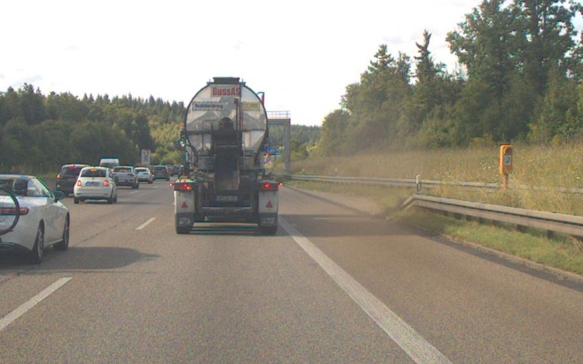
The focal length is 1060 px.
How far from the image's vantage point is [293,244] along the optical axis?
21403mm

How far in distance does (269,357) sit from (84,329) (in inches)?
85.9

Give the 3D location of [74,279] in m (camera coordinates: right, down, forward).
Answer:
(-3.02, 1.29, 14.62)

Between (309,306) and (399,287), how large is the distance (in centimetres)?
220

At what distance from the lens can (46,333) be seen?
383 inches

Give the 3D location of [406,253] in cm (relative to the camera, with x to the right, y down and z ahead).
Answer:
(209, 123, 1930)

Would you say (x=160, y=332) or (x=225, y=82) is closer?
(x=160, y=332)

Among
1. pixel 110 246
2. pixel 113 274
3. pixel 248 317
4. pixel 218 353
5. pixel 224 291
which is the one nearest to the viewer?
pixel 218 353

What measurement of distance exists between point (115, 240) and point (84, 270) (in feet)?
22.2

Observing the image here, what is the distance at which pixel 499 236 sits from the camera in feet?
68.1

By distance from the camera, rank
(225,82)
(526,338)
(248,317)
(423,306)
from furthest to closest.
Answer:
(225,82), (423,306), (248,317), (526,338)

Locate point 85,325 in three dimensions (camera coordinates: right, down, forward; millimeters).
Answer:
(-2005, 1331, 10226)

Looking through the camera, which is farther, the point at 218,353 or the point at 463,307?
the point at 463,307

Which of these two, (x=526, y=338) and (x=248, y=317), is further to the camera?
(x=248, y=317)

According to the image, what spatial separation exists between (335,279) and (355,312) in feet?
10.5

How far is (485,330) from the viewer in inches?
399

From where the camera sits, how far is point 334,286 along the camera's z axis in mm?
13868

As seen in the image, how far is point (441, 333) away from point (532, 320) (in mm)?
1431

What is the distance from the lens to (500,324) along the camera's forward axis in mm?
10758

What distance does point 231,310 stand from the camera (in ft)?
37.6

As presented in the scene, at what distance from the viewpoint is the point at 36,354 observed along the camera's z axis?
340 inches

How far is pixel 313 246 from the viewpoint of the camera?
21.0m

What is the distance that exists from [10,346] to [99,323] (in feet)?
5.13
